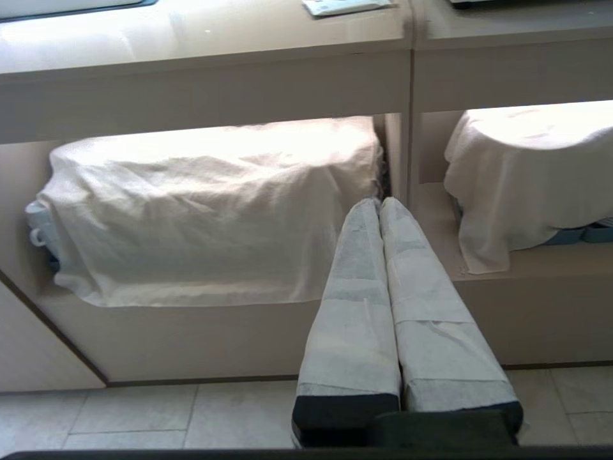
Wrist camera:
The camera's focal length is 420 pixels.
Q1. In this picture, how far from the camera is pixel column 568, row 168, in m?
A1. 0.749m

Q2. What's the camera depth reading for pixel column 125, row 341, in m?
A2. 1.057m

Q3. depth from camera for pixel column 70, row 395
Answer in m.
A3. 1.228m

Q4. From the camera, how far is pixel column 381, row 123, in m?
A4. 0.913m

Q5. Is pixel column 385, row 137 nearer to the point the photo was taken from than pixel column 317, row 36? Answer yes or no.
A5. no

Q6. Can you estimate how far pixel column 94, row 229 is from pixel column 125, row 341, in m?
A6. 0.306m

